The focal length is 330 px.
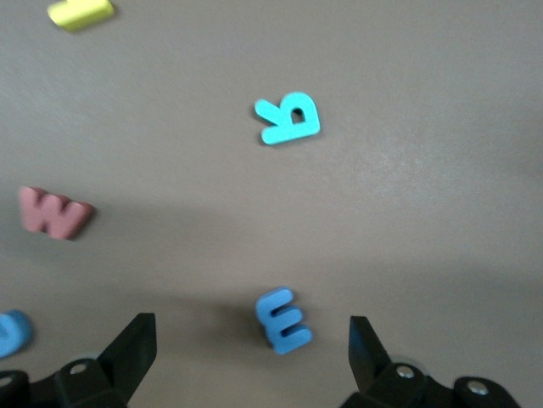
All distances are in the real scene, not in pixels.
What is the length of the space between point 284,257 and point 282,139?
71 millimetres

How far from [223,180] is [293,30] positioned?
0.098m

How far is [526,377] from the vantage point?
0.216 m

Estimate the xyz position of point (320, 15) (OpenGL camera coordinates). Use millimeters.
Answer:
(27, 113, -193)

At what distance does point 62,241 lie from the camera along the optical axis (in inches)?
7.63

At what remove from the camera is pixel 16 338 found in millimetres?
189

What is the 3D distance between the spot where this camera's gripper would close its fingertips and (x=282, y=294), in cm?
3.6

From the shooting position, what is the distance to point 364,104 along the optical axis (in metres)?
0.198

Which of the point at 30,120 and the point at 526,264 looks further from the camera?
the point at 526,264

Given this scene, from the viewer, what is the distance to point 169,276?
0.651 feet

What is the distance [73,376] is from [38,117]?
6.10 inches

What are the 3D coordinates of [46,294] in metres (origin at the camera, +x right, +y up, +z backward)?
(-0.137, -0.052, -0.195)

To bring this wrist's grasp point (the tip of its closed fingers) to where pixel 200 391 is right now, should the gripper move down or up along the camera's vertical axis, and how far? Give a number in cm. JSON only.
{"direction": "down", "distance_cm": 5.3}

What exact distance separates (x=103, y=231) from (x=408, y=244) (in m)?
0.186

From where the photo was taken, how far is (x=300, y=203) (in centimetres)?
20.0

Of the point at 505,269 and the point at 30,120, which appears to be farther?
the point at 505,269

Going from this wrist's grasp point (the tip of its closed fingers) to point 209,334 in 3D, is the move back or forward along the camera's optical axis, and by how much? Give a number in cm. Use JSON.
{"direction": "forward", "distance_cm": 3.8}

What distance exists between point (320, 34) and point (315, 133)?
60mm

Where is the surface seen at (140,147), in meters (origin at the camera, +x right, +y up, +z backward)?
(-0.078, 0.035, -0.192)

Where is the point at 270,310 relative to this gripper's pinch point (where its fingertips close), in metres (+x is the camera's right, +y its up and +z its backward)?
(0.008, 0.001, -0.032)

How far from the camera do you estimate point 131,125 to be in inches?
7.53

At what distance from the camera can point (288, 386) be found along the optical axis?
20.8 cm

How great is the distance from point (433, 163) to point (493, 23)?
9.2 cm

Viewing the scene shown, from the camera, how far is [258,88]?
0.194 meters
